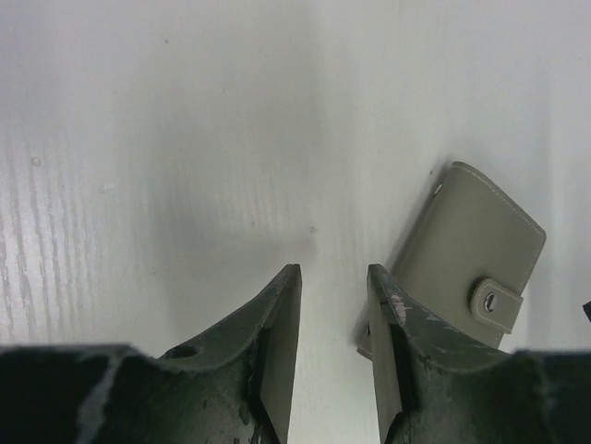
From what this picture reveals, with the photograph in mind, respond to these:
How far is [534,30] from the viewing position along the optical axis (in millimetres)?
214

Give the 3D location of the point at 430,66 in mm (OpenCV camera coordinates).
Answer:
(67, -77, 191)

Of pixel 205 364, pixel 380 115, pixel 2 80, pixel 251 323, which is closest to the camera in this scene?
pixel 205 364

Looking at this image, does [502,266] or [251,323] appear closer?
[251,323]

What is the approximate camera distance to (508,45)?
0.683 ft

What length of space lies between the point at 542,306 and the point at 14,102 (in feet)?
0.922

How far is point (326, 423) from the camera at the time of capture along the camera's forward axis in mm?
187

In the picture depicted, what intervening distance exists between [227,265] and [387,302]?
0.081 m

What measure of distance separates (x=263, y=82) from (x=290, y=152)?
1.16 inches

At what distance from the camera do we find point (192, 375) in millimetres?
42

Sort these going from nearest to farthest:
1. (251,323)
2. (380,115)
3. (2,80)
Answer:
(251,323)
(2,80)
(380,115)

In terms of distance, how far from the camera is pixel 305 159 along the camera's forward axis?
0.172 m

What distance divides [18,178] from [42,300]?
0.041m

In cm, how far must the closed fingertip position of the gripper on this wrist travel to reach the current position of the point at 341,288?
3.7

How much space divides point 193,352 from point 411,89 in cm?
16.1

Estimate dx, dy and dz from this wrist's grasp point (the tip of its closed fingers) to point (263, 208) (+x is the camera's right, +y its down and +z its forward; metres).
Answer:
(-0.027, -0.025, 0.018)

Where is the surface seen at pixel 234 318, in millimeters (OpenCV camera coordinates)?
(-14, 23, 95)

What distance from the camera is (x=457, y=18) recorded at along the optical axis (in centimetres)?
19.4

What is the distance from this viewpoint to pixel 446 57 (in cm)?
19.4

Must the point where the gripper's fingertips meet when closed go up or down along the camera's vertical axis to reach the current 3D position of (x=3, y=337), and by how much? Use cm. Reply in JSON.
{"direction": "down", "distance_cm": 1.8}

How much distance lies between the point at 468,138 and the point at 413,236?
62 mm

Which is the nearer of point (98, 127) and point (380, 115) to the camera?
point (98, 127)

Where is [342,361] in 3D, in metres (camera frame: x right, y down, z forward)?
(0.022, 0.066, 0.187)

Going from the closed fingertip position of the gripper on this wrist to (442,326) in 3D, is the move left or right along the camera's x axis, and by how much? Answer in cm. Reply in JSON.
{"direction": "right", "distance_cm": 1.8}

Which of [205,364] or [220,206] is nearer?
[205,364]

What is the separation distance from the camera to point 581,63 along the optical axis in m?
0.232

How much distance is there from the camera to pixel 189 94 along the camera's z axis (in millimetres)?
153
